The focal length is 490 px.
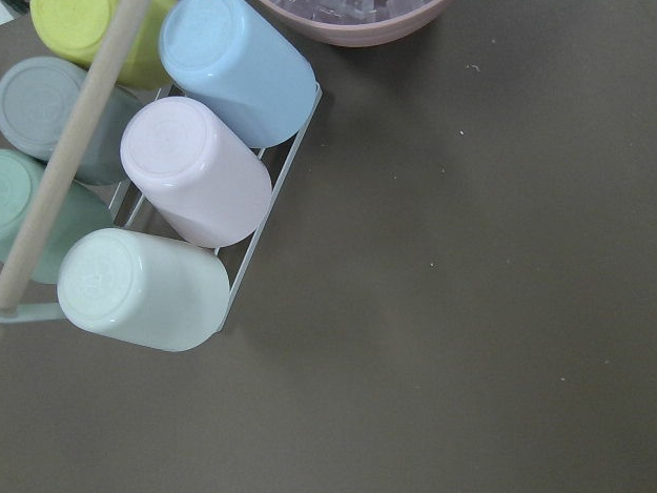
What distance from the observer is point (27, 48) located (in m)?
0.450

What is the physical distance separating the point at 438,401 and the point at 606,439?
127mm

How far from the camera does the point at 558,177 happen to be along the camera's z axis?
386 mm

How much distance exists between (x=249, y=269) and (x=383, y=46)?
0.218 meters

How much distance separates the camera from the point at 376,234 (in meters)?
0.402

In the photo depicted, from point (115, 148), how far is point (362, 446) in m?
0.289

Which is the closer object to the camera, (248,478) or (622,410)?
(622,410)

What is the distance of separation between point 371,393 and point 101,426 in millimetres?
235

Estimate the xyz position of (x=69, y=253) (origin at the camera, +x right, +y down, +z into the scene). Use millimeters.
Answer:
(-142, 4, 269)

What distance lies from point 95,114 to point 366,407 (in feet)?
0.939

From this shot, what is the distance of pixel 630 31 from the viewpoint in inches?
15.21

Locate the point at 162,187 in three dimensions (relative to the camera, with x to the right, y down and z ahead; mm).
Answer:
(-88, -31, 261)

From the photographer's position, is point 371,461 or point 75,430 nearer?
point 371,461

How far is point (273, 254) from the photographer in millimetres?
412

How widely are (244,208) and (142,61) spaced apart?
0.113m

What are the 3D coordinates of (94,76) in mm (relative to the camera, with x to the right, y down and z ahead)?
(-124, -90, 260)

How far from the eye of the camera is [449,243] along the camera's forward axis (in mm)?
394

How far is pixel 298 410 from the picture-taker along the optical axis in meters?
0.401

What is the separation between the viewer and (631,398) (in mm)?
369

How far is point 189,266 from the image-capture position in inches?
11.65
